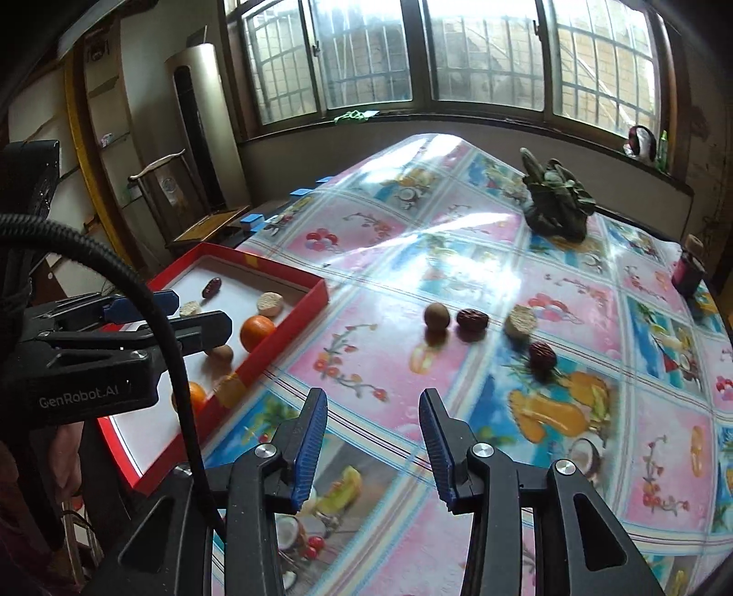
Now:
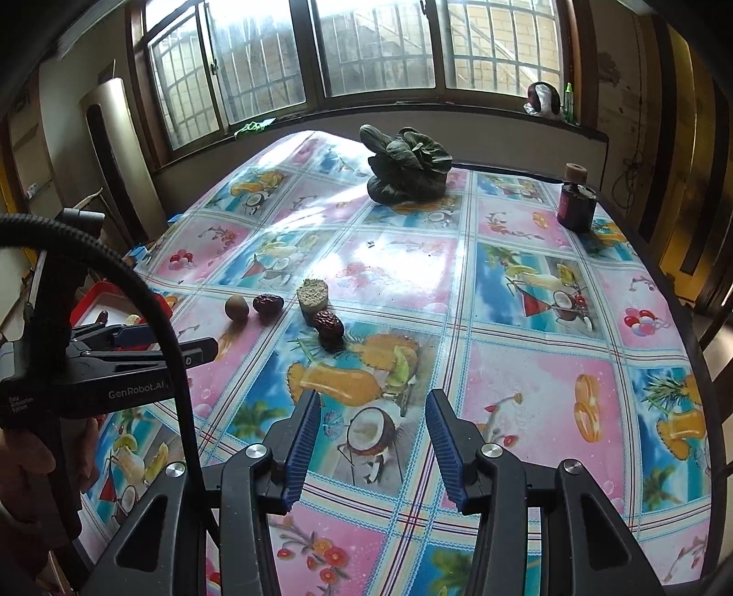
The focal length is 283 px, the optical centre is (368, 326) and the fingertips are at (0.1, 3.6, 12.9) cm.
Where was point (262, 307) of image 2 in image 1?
[469, 323]
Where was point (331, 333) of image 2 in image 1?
[549, 365]
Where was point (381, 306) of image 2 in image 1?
[575, 345]
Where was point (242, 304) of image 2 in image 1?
[444, 314]
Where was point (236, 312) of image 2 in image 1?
[436, 322]
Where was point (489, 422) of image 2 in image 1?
[650, 455]
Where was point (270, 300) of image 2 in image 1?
[480, 317]
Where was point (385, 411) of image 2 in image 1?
[592, 442]
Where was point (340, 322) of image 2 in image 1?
[554, 356]
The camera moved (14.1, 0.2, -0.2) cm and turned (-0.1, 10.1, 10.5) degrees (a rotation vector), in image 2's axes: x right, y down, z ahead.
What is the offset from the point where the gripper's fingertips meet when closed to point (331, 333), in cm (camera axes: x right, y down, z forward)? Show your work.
Match in image 1: (549, 365)
Lens distortion: too large to triangulate
Depth by eye ≈ 21.5 cm
Right of the camera = (x - centre x) × depth / focal length = (331 - 368) × 21.5 / 283 = -2.8 cm
Down from the camera = (y - centre y) × depth / focal length = (333 - 326) × 21.5 / 283 = 0.5 cm
From the fingertips = (right, down, depth) - fingertips = (-2.8, 0.5, 21.5) - (0.1, 3.6, 12.9) = (-2.9, -3.1, 8.6) cm
Between the fingers? no
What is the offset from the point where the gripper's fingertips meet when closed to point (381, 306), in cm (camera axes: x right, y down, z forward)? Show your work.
Match in image 1: (575, 345)
Lens distortion: too large to triangulate
Depth by eye ≈ 24.2 cm
Right of the camera = (x - centre x) × depth / focal length = (381 - 368) × 24.2 / 283 = 1.1 cm
Down from the camera = (y - centre y) × depth / focal length = (306 - 326) × 24.2 / 283 = -1.7 cm
From the fingertips = (right, down, depth) - fingertips = (1.1, -1.7, 24.2) - (0.1, 3.6, 12.9) = (1.0, -5.3, 11.3) cm
Between the fingers? no
